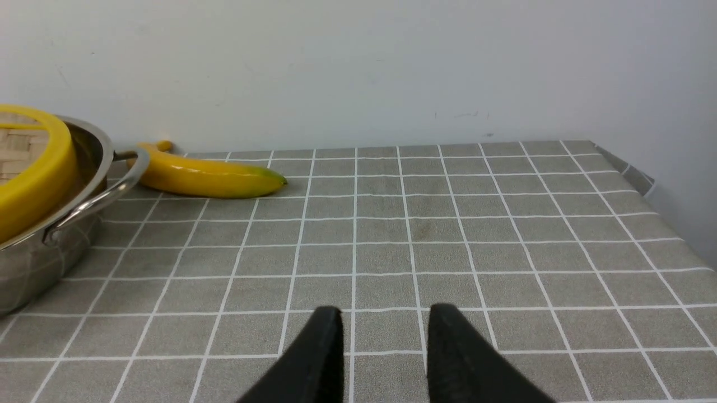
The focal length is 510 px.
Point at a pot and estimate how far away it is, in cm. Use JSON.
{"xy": [41, 253], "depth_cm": 29.5}
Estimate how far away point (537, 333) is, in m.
0.298
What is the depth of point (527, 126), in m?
0.492
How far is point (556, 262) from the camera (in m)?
0.344
